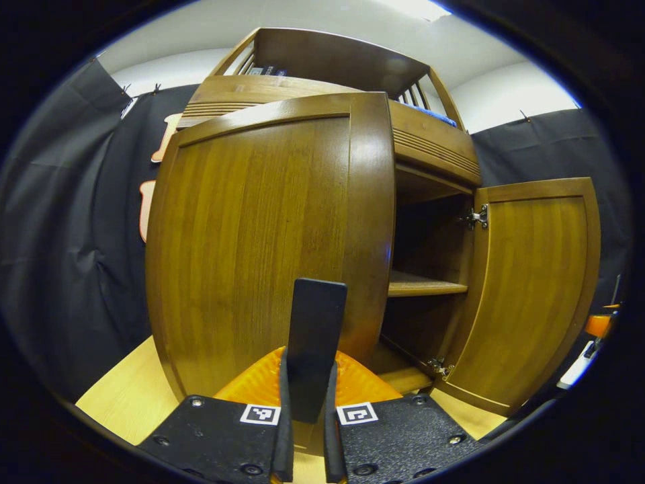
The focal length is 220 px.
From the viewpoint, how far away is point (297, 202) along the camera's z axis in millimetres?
117

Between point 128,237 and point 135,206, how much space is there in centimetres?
7.6

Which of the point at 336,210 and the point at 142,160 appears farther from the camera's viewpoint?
the point at 142,160

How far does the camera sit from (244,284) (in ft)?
0.41

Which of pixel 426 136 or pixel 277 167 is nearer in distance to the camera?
pixel 277 167

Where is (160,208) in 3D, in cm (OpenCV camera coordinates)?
(-13.4, -3.3, 14.0)

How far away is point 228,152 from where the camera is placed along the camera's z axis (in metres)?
0.12

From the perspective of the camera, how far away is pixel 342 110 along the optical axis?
0.347 ft

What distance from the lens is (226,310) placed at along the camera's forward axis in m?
0.13

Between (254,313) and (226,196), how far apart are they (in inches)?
3.41

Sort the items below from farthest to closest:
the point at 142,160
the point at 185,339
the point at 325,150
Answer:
the point at 142,160 → the point at 185,339 → the point at 325,150

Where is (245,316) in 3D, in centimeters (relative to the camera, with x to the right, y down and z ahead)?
(-4.8, 5.4, 12.3)

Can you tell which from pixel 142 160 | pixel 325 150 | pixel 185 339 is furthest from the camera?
pixel 142 160

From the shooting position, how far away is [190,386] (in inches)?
5.28

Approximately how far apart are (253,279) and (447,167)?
0.18m

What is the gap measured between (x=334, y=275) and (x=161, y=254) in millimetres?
139

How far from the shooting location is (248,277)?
123 millimetres

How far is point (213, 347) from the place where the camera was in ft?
0.42

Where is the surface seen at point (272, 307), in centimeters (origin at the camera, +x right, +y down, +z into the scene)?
(-2.9, 4.4, 12.0)

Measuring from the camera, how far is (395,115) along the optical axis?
0.455 ft

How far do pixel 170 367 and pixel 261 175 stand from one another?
217mm

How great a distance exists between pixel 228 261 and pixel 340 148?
0.10 meters

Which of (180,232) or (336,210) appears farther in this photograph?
(180,232)
